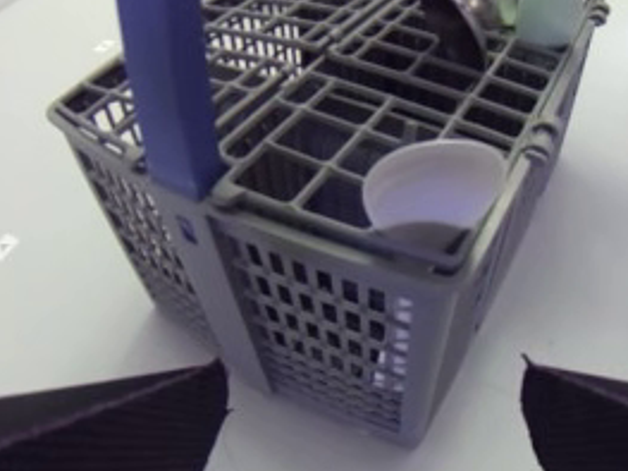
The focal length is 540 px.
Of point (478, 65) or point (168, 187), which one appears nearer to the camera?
point (168, 187)

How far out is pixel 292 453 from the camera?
8.05 inches

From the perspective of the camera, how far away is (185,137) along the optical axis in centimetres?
11.6

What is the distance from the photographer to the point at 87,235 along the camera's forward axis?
0.292m

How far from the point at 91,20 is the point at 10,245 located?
0.989 ft

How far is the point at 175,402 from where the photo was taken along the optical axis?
8.5cm

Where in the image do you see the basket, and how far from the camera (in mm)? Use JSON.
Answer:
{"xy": [347, 158], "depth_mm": 137}

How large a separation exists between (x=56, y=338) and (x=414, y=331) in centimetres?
19.7

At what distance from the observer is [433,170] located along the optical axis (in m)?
0.125

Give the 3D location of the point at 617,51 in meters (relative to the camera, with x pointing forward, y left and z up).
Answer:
(0.388, -0.253, 0.158)

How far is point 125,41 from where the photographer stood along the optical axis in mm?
105

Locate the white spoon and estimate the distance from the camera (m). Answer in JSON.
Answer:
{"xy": [428, 190], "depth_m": 0.123}

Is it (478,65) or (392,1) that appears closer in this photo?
(478,65)

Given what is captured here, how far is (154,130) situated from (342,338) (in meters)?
0.074

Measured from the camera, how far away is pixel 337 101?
15.6 cm

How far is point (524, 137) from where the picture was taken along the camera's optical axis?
0.138 meters

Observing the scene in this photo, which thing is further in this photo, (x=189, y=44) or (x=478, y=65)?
(x=478, y=65)

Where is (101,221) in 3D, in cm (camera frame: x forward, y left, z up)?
(29.8, 12.4, 0.8)

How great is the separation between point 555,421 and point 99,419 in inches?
2.98
